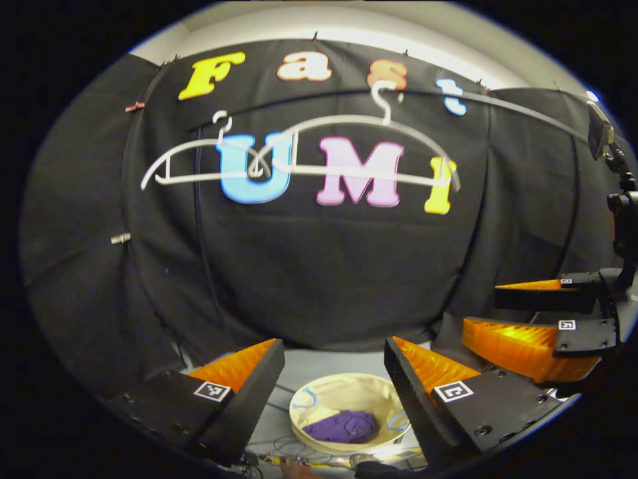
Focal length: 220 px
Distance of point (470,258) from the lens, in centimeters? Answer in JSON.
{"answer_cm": 89.3}
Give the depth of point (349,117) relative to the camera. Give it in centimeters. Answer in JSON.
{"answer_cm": 72.0}
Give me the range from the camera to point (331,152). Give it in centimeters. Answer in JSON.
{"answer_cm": 76.2}
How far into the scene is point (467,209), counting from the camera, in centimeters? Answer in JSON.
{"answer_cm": 83.0}
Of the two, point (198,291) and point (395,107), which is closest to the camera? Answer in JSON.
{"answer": "point (395,107)"}
